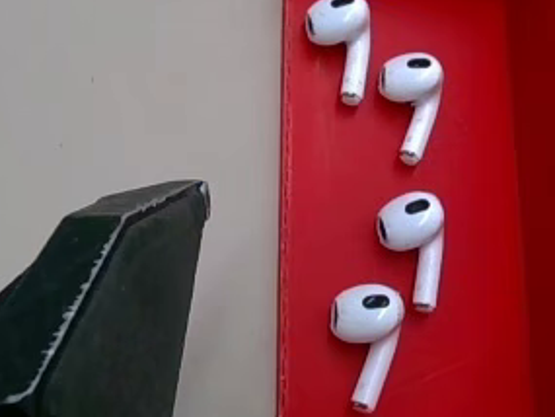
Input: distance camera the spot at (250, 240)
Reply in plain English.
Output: The depth of the spot at (250, 240) is 19.5 cm.
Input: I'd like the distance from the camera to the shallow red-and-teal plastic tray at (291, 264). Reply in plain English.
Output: Looking through the camera, the shallow red-and-teal plastic tray at (291, 264) is about 19.4 cm away.
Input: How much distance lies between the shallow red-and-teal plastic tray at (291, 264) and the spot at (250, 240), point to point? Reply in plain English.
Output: The direct distance between the shallow red-and-teal plastic tray at (291, 264) and the spot at (250, 240) works out to 1.2 cm.
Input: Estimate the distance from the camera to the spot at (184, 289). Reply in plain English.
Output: From the lens, the spot at (184, 289) is about 9.7 cm away.
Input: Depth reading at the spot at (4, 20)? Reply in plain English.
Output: The image puts the spot at (4, 20) at a depth of 19.6 cm.
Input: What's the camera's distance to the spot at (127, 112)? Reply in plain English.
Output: The z-distance from the camera to the spot at (127, 112) is 19.7 cm.
